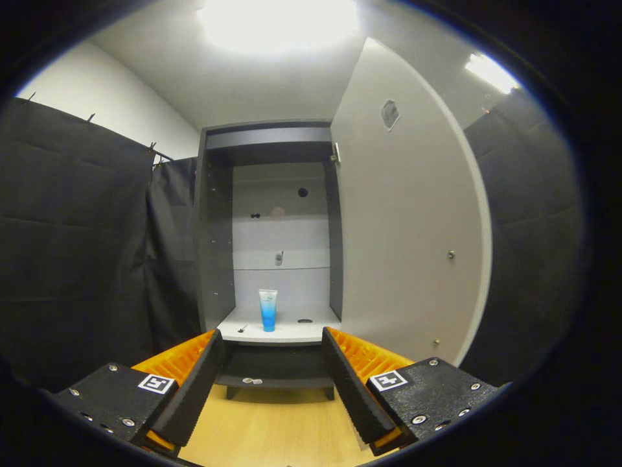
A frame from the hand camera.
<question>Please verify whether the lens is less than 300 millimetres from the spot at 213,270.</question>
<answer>No</answer>
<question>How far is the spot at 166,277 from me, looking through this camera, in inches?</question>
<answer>31.8 inches</answer>
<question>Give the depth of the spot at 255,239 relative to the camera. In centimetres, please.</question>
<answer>69.9 centimetres</answer>
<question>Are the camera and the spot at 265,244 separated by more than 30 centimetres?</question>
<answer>Yes</answer>
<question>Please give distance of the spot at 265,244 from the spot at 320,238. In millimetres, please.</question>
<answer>189 millimetres</answer>
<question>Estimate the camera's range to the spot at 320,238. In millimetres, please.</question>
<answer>723 millimetres</answer>
